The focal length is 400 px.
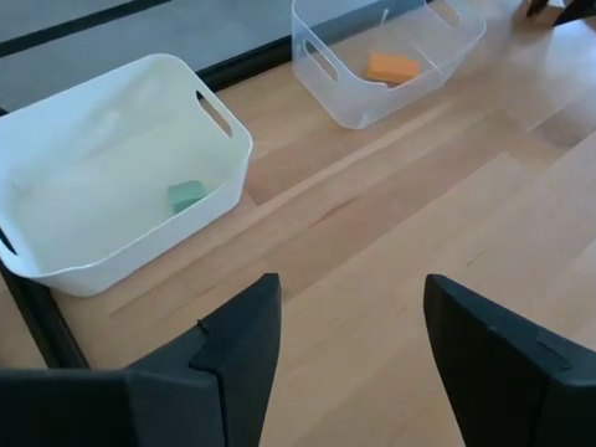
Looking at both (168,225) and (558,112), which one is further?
(558,112)

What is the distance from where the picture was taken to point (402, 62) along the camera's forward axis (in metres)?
0.491

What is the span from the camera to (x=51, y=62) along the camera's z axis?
145.1cm

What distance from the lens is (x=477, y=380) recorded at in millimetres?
72

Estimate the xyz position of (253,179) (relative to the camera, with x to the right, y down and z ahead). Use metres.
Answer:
(-0.043, -0.044, 0.401)

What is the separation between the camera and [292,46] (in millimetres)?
445

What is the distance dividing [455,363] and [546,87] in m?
0.591

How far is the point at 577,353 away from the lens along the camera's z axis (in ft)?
0.205

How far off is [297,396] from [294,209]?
16.9 centimetres

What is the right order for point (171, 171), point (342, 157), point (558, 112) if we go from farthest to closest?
point (558, 112), point (342, 157), point (171, 171)

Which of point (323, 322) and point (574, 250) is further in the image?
point (574, 250)

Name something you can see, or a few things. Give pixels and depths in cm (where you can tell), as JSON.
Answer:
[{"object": "orange block", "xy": [392, 66], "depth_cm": 48.5}, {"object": "teal block", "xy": [186, 196]}]

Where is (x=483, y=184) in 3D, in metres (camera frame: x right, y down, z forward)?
(0.209, -0.044, 0.445)

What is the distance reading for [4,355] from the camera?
295 millimetres

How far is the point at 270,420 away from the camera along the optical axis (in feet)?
1.003

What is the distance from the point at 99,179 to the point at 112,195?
2.0 centimetres

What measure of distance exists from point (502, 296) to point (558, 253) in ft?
0.303

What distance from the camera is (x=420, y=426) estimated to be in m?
0.321
